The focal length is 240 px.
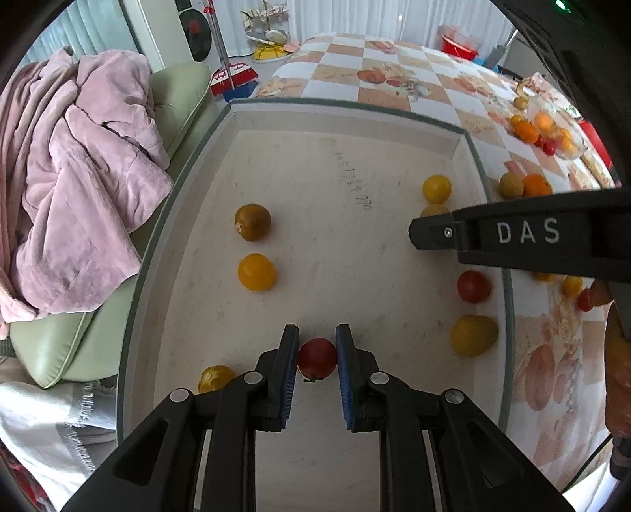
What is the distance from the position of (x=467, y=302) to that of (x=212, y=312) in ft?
0.51

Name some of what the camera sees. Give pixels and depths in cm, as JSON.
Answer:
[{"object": "small red tomato", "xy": [318, 357], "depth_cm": 10.9}]

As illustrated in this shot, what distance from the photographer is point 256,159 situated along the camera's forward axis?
0.18 m

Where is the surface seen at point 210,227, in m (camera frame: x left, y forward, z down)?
(0.075, 0.157, -0.029)

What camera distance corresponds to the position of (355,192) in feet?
0.54

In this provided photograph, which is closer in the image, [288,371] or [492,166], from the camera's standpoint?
[288,371]

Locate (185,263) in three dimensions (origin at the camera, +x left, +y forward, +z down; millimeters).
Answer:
(90, 148, -4)

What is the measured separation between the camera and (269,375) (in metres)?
0.08

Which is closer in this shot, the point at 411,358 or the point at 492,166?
the point at 411,358

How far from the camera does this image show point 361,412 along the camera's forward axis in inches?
2.58

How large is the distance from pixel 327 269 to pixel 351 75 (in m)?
0.29

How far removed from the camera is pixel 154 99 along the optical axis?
1.381ft

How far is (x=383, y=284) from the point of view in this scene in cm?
14.0

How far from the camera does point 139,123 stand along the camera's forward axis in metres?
0.28

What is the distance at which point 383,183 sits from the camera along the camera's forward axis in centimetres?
16.8

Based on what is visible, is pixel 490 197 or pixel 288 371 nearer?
pixel 288 371

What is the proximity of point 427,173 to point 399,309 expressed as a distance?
117 millimetres

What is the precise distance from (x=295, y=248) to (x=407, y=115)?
143mm
